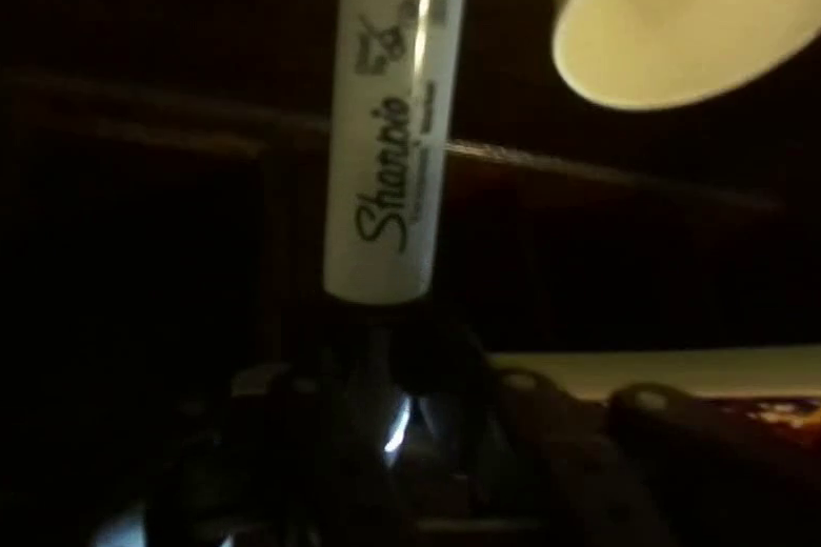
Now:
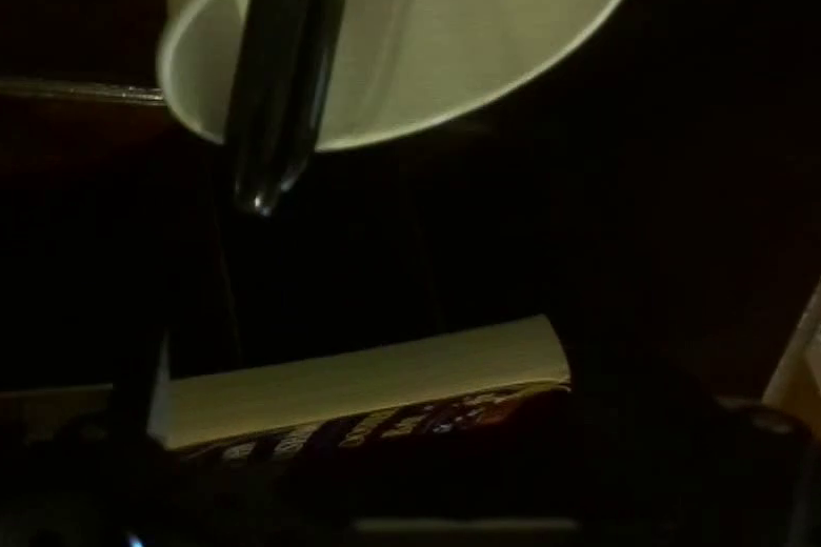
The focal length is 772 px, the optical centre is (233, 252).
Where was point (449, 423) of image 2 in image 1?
hidden
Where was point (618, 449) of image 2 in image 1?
on the gripper
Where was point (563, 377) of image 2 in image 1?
out of view
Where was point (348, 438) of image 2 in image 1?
hidden
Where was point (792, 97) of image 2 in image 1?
out of view
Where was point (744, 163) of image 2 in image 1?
out of view
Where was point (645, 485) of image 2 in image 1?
on the gripper
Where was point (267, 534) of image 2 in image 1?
on the gripper
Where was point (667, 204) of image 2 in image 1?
out of view
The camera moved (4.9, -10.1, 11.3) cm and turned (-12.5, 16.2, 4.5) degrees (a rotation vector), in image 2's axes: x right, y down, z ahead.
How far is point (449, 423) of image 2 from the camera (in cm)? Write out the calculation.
Match in image 1: hidden, so can't triangulate
Depth ≈ 40.9 cm
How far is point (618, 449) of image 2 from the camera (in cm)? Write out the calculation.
Match in image 1: it moves with the camera, so can't triangulate
Depth ≈ 14.6 cm
